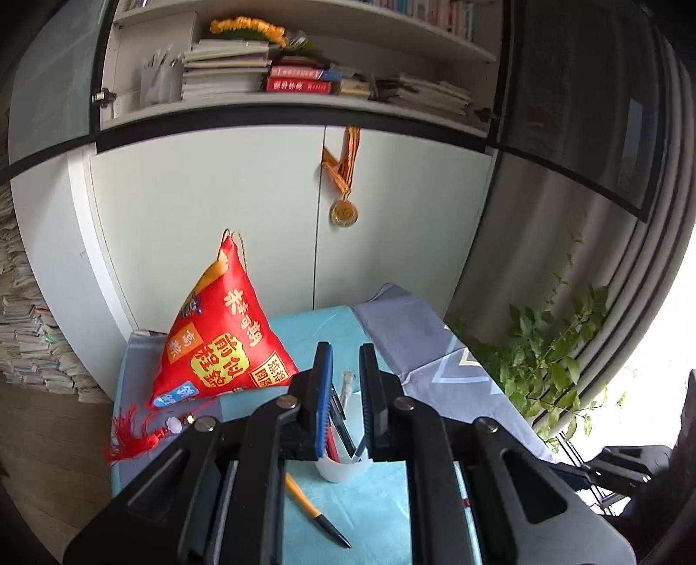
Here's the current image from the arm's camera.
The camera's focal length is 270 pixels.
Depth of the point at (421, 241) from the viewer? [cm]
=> 76.0 centimeters.
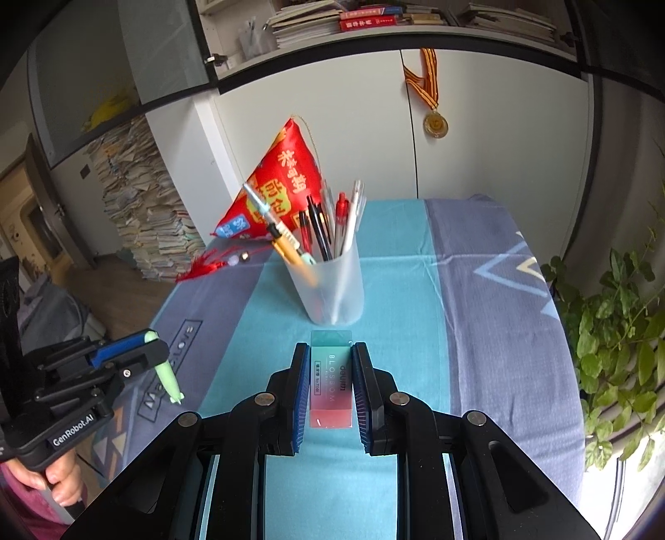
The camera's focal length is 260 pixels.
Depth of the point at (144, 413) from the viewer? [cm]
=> 23.0 centimeters.
